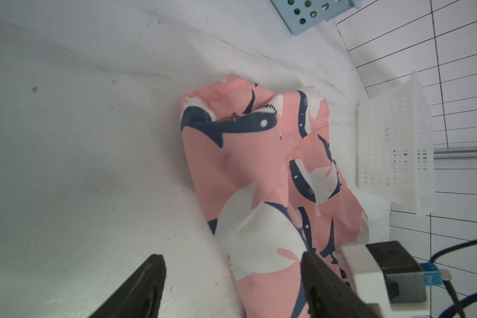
Input: If the white basket seen at (395, 156) were dragged vertically to the bottom of the photo, would the bottom-left quarter contain it?
A. no
B. yes
Output: A. no
Input: To slip past the white basket seen at (395, 156) without contact, should the gripper travel along the right or left part of the frame?
A. right
B. left
Output: B. left
